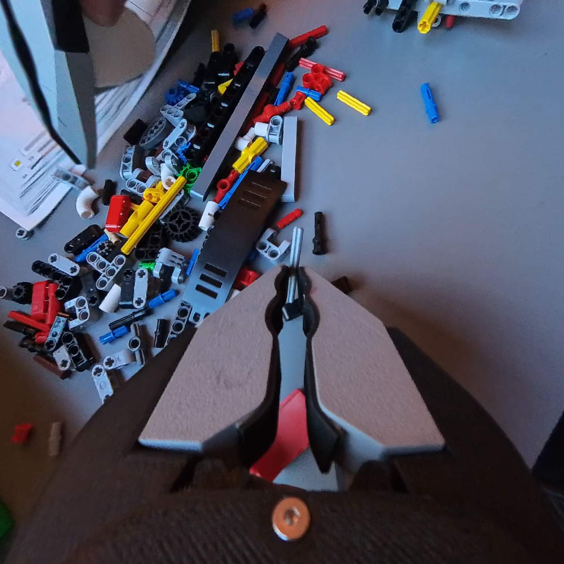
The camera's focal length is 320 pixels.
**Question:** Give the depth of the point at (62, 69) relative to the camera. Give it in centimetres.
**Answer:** 15.7 centimeters.

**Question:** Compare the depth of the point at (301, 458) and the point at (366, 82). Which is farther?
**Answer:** The point at (366, 82).

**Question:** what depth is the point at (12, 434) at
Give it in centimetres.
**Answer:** 17.8 centimeters.

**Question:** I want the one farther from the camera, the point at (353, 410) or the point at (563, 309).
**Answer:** The point at (563, 309).

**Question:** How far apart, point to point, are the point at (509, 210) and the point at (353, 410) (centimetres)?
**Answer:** 15.6 centimeters.

